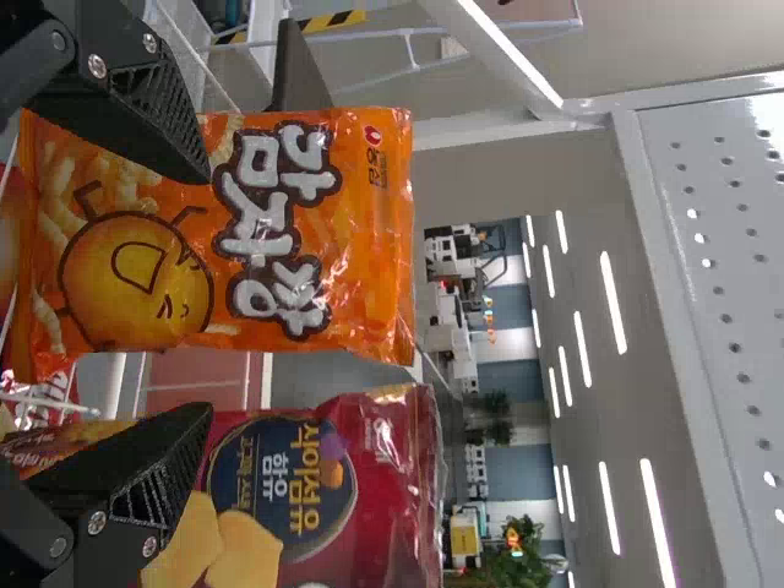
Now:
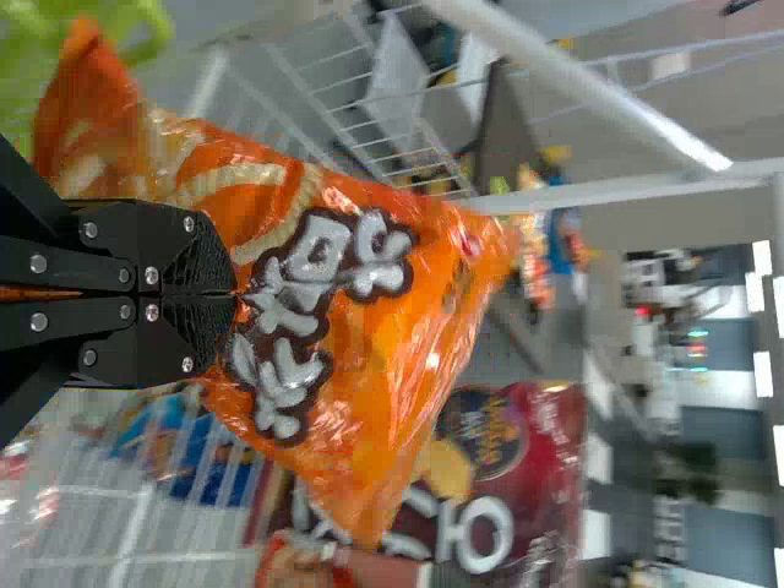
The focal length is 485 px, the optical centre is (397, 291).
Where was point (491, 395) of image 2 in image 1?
[304, 420]
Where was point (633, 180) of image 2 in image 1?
[462, 118]
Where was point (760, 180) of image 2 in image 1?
[595, 121]
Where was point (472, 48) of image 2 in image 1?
[260, 5]
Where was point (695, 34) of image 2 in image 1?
hidden
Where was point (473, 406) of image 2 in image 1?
[279, 443]
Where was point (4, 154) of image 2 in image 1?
moved
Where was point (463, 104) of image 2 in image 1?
[255, 69]
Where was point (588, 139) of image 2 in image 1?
hidden
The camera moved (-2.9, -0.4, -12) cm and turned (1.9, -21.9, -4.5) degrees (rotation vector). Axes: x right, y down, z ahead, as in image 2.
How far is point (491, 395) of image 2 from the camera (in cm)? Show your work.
Match in image 1: (304, 420)
Lens distortion: small
With the camera's turn undone = (304, 420) rotated by (-1.9, 21.9, 4.5) degrees = (481, 437)
Disparity in y = 437 - 395 = 42 px
Pixels from centre = 437 - 291 = 146 px
Depth = (focal length * move down - pixels from centre * move ahead) / disparity = (485 * (-0.4) - 146 * (-12)) / 42 = (-194 - (-1752)) / 42 = 1558 / 42 = 37.1 cm
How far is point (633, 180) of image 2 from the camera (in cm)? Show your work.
Match in image 1: (462, 118)
Lens distortion: small
With the camera's turn undone = (462, 118) rotated by (-1.9, 21.9, 4.5) degrees = (685, 127)
Disparity in y = 127 - 180 = -53 px
Pixels from centre = 127 - 291 = -164 px
Depth = (focal length * move down - pixels from centre * move ahead) / disparity = (485 * (-0.4) - (-164) * (-12)) / (-53) = (-194 - 1968) / (-53) = -2162 / (-53) = 40.8 cm
